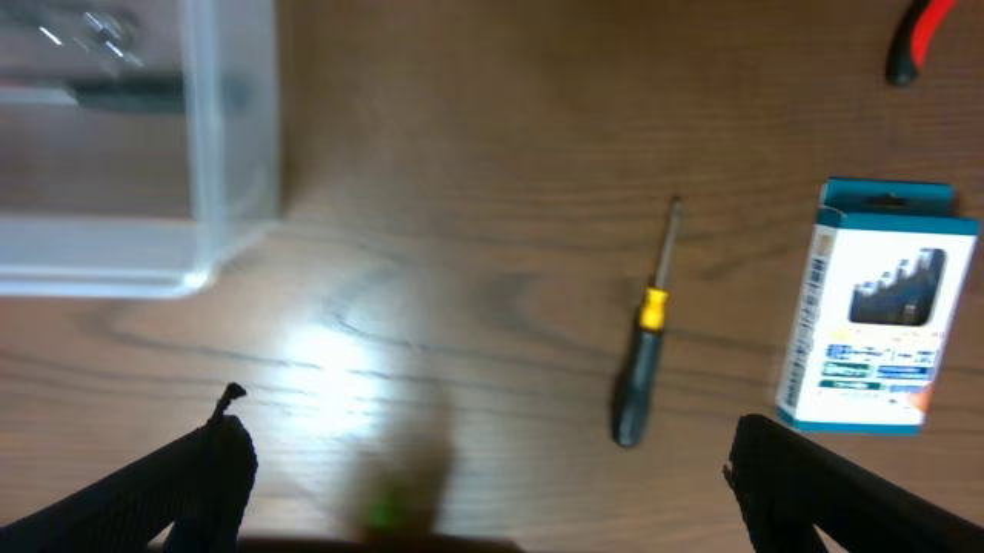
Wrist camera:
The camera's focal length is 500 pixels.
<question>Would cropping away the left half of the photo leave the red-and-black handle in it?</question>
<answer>yes</answer>
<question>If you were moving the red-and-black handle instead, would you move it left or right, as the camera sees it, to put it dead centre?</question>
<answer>left</answer>
